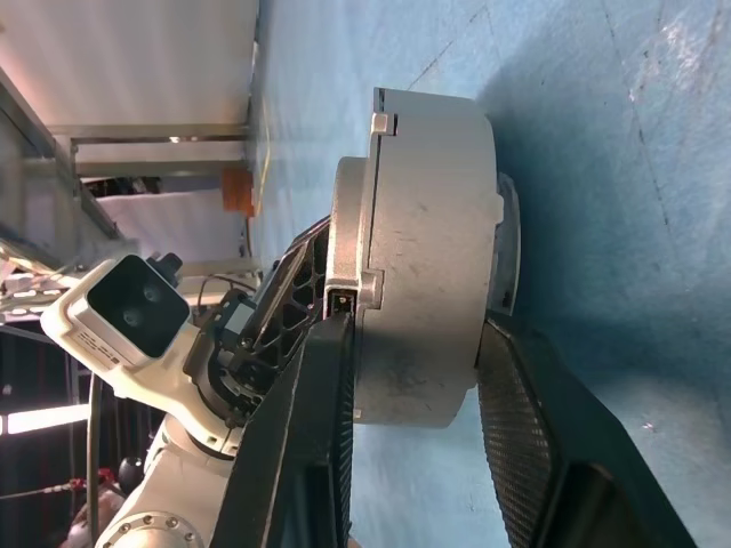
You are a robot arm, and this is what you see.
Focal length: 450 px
Prompt: what's the gap in depth from the spot at pixel <696, 312> to the spot at pixel <399, 18>
Give it in centimeters. Just the number.
Response: 11.8

Prompt: Give me the range from the camera to the spot at pixel <656, 263>. Give it in centimeters. Just the number.
Response: 8.7

Prompt: depth from camera for the spot at pixel <658, 155>
Give it in centimeters. Just the number.
Response: 8.6

Prompt: Can you tell how far the spot at pixel <561, 232> is from the camera? Give it in centimeters. Just the number.
Response: 11.0

